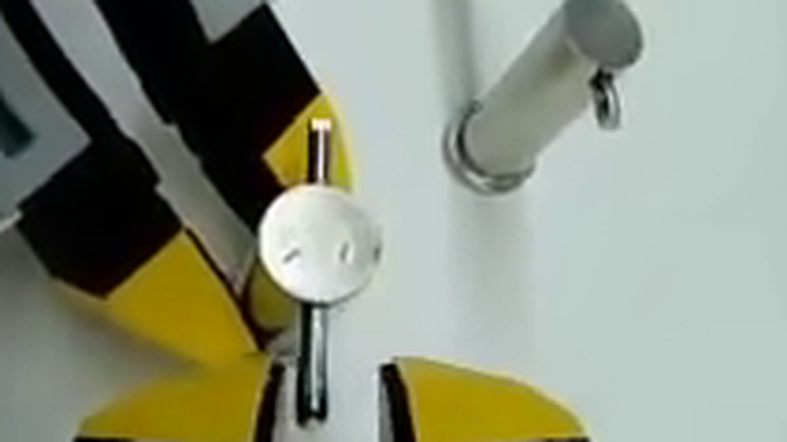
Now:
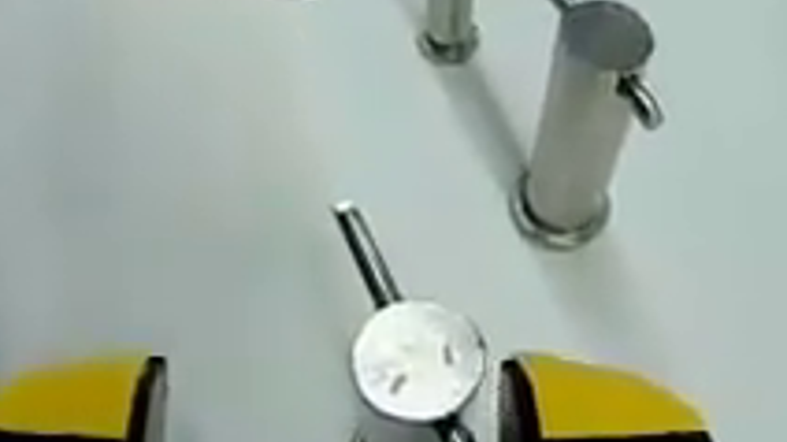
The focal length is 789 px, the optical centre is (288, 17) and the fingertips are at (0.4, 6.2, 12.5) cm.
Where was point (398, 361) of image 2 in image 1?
[299, 234]
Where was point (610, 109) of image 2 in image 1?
[575, 92]
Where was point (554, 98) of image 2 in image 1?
[529, 59]
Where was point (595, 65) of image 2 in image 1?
[580, 48]
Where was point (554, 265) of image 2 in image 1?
[464, 201]
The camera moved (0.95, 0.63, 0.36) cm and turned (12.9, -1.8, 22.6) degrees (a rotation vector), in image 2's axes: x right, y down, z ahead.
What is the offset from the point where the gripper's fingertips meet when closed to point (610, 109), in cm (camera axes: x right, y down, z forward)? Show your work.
In image 1: (575, 92)
Lens distortion: too large to triangulate
Depth by eye ≈ 14.6 cm
Right of the camera ≈ 6.4 cm
Down from the camera ≈ 1.8 cm
Offset = (right, down, depth) - fingertips = (6.4, 1.8, 14.6) - (0.4, 6.2, 12.5) = (6.0, -4.4, 2.1) cm
Between the fingers? no
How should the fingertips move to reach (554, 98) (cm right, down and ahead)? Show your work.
In image 1: (529, 59)
Lens distortion: small
Without the rotation = (529, 59) rotated by (-12.9, 1.8, -22.6) degrees = (595, 133)
Disparity in x = 595 - 554 = 41 px
Pixels from centre = 595 - 288 = 307 px
Depth = (focal length × move right - pixels from centre × move ahead) / disparity = (789 × 0.95 - 307 × 0.36) / 41 = (749.55 - 110.52) / 41 = 639.03 / 41 = 15.6 cm
Right of the camera ≈ 5.5 cm
Down from the camera ≈ 1.7 cm
Offset = (right, down, depth) - fingertips = (5.5, 1.7, 15.6) - (0.4, 6.2, 12.5) = (5.1, -4.5, 3.1) cm
Between the fingers? no
